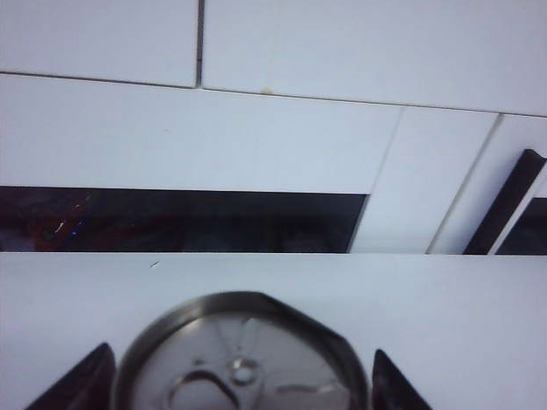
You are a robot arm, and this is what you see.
distance camera the spot at x=13, y=206
(Unit: centimetres) Tell me briefly. I'd say 25.0 cm.
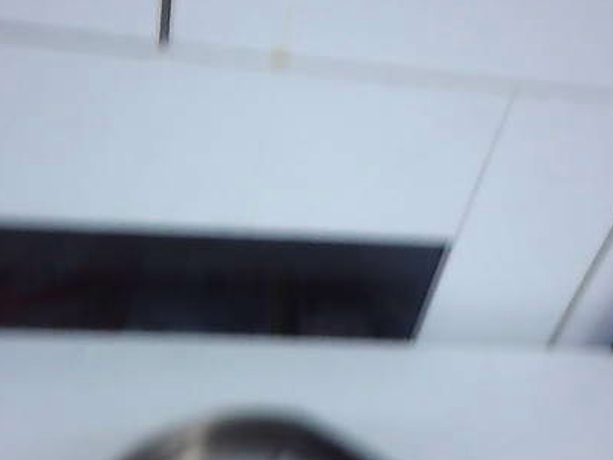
distance camera the spot at x=536, y=400
(Unit: centimetres) Tell me briefly. I'd say 29.1 cm.
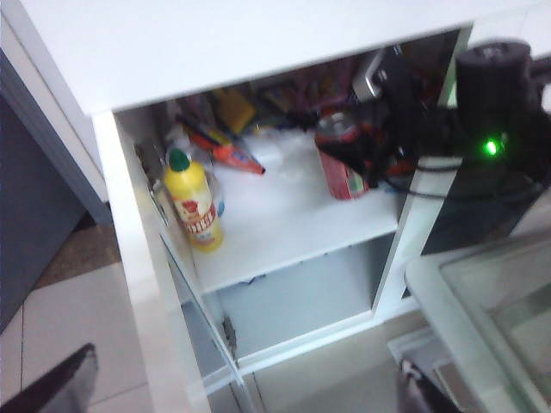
distance camera the spot at x=508, y=391
(Unit: centimetres) Tell me briefly. I'd say 64.7 cm.
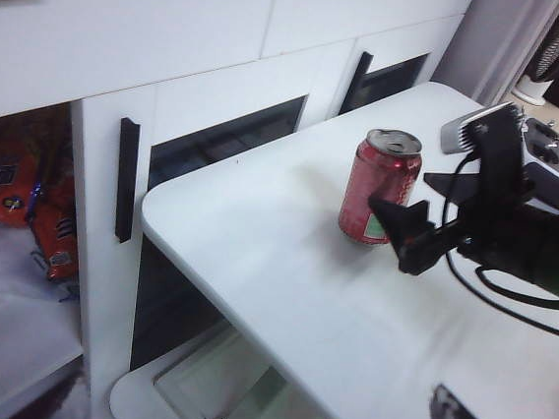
distance camera the spot at x=242, y=331
(Unit: centimetres) Tell me briefly. I'd say 37.9 cm.
